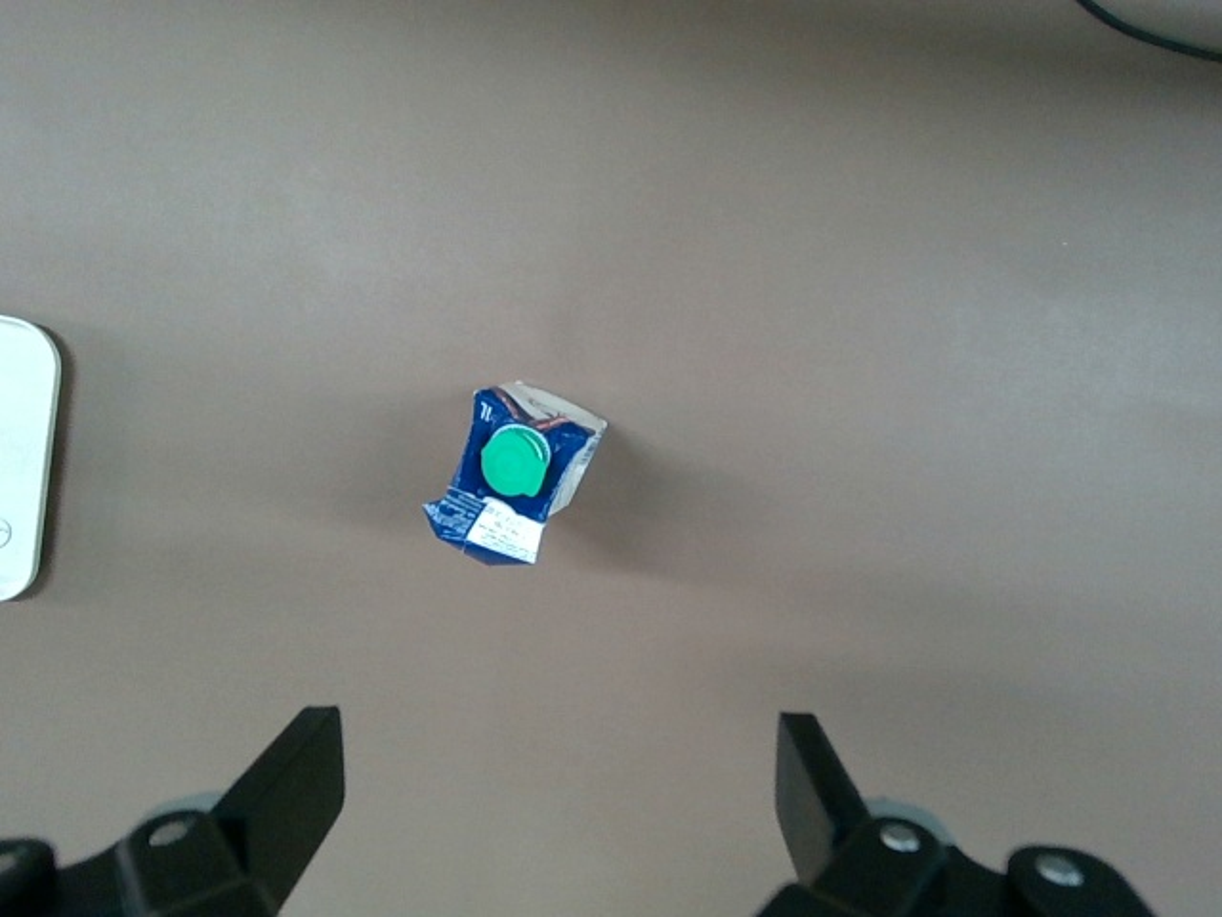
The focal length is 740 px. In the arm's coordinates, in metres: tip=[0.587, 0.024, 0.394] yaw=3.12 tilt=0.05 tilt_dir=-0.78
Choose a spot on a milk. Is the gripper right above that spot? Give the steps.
Milk: at (512, 480)
Where the gripper would land: (616, 498)
Gap right in the image ≈ -0.044 m
Gap up in the image ≈ 0.036 m
Image right, in the arm's axes = (cos(yaw), sin(yaw)) = (cos(3.12), sin(3.12)) = (-1.000, 0.022)
Image up, in the arm's axes = (-sin(yaw), cos(yaw)) = (-0.022, -1.000)
Move = gap right · image right + gap up · image up = -0.044 · (-1.000, 0.022) + 0.036 · (-0.022, -1.000) = (0.043, -0.037) m
Goal = tip + move = (0.587, 0.024) + (0.043, -0.037) = (0.630, -0.013) m
Length of the move = √(0.043² + (-0.037)²) = 0.057 m
Lined up (within 0.02 m)? 0.057 ≥ 0.02, so no
